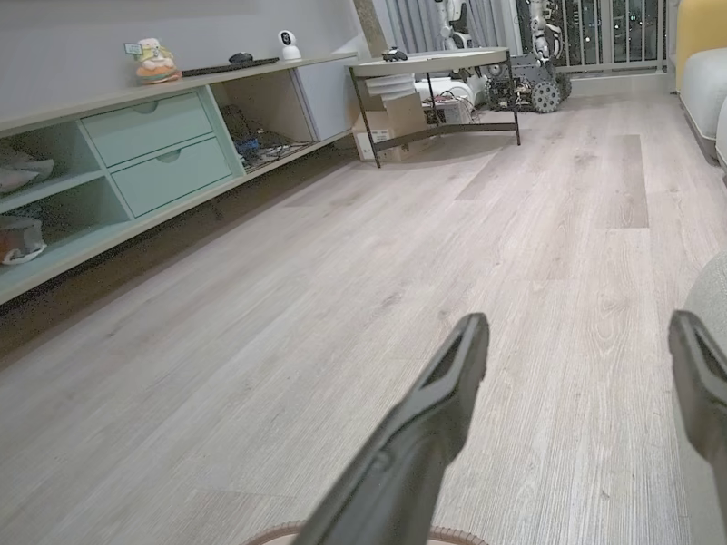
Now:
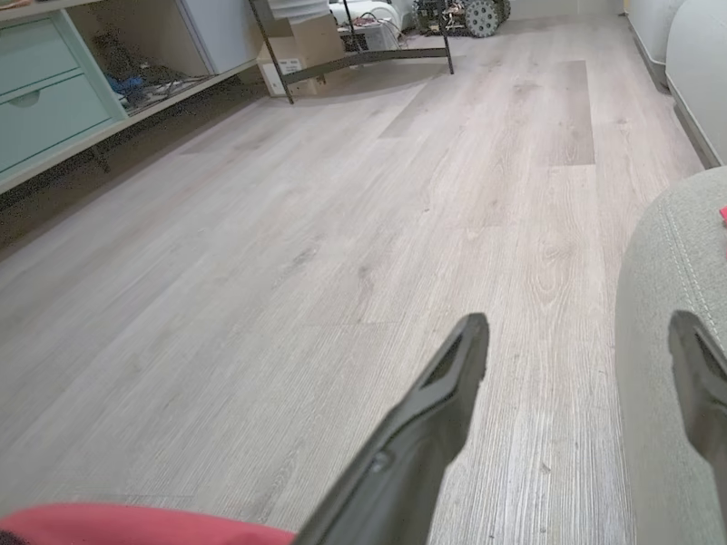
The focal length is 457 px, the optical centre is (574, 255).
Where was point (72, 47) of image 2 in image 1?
[209, 115]
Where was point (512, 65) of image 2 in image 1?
[572, 138]
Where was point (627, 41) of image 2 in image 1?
[678, 117]
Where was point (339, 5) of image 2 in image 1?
[424, 84]
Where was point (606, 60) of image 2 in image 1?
[659, 134]
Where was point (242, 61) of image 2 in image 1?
[341, 130]
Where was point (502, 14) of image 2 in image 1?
[564, 92]
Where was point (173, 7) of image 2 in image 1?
[290, 85]
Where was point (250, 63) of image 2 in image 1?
[346, 132]
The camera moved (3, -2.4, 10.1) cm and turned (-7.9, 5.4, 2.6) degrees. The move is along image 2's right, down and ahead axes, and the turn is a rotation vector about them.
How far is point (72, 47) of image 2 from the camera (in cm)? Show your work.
Match in image 1: (209, 115)
Lens distortion: too large to triangulate
Depth ≈ 123.7 cm
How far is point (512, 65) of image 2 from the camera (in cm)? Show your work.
Match in image 1: (572, 138)
Lens distortion: small
Corrected for the turn = (572, 138) rotated by (7.9, -5.4, -2.6) degrees = (521, 68)
Shift in x = 521 − 512 = 9 px, too small to triangulate
Depth ≈ 228.4 cm
